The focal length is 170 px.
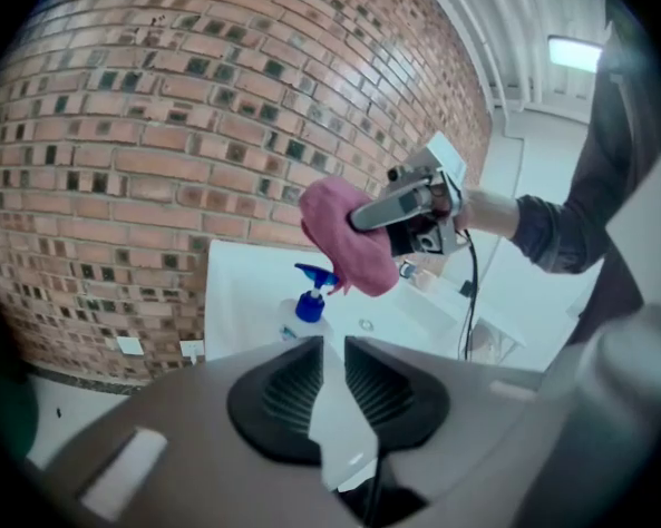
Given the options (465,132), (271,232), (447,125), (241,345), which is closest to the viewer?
(241,345)

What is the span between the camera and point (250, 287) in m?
0.369

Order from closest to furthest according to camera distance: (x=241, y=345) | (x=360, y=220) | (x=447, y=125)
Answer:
(x=360, y=220) < (x=241, y=345) < (x=447, y=125)

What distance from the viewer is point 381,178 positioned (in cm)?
59.8

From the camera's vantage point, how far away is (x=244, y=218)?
16.64 inches

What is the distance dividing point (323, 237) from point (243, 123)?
39.5 centimetres

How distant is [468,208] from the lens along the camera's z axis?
19.4 centimetres

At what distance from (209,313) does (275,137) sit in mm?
432

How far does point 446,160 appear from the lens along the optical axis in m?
0.164

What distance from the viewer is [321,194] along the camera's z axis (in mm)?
165

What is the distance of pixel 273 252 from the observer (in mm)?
502

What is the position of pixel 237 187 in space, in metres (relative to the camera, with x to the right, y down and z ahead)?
(-0.237, -0.195, 0.375)

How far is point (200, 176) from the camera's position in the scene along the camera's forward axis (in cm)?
31.3

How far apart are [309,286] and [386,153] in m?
0.563

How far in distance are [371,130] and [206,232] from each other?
0.610 metres

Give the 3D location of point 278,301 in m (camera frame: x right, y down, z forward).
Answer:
(-0.122, 0.087, 0.377)

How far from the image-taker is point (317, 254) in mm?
601

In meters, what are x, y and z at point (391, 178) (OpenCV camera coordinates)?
(0.091, -0.125, 0.223)

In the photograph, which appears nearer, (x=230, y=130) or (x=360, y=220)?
(x=360, y=220)

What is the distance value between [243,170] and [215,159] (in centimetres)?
7.4

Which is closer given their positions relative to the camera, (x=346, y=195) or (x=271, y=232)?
(x=346, y=195)

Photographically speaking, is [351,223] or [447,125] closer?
[351,223]

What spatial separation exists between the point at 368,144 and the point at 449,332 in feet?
2.490
